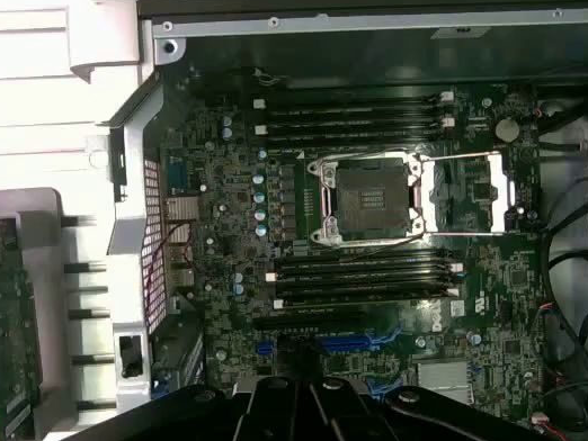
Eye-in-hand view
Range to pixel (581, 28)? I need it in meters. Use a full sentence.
Measured from the camera, pixel (581, 28) is 0.229m away.

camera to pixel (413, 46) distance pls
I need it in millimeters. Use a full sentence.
Seen from the camera, pixel (413, 46) lies at a depth of 252mm.

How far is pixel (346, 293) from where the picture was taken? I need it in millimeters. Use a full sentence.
Pixel (346, 293) has a depth from the camera of 364mm.

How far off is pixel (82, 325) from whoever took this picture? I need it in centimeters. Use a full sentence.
In camera coordinates, pixel (82, 325) has a depth of 37.3cm.

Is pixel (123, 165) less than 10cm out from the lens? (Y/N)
N

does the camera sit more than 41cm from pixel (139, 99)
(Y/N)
N

